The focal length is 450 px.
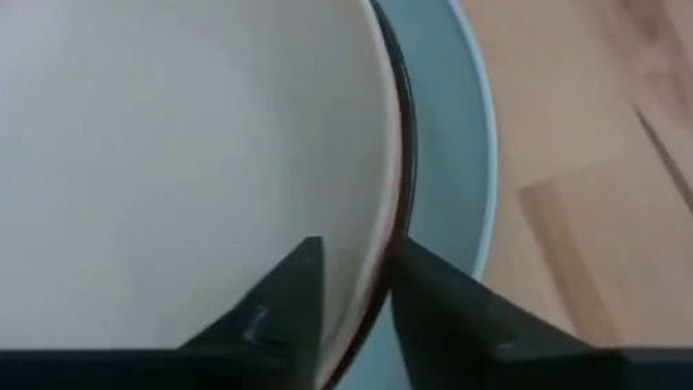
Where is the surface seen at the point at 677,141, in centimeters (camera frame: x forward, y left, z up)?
(13.8, -9.9, 1.6)

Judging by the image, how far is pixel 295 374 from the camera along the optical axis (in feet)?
0.209

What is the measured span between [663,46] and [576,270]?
7.7cm

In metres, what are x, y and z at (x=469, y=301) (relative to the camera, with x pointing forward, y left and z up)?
(0.074, -0.020, -0.017)

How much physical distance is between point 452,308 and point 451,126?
3.06 inches

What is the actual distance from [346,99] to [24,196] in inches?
5.35

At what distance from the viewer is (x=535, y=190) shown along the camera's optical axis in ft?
0.476

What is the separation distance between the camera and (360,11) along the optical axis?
0.354 feet

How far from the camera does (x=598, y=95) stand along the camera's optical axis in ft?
0.480

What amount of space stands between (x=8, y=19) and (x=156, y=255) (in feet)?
0.358

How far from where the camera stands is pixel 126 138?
0.163 meters

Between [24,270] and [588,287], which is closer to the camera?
[588,287]

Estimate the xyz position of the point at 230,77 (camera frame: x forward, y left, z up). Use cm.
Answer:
(13.9, 3.6, 3.7)

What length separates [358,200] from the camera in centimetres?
10.8

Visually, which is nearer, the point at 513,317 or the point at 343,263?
the point at 513,317

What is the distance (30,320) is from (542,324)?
6.46 inches

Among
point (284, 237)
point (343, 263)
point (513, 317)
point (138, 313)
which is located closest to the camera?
point (513, 317)

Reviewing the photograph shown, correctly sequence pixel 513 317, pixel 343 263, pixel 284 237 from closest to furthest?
pixel 513 317 < pixel 343 263 < pixel 284 237

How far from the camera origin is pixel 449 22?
14.4cm

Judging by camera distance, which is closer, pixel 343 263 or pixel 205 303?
pixel 343 263

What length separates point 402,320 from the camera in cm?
9.6

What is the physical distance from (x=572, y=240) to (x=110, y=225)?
0.155 m

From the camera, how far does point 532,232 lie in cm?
14.3
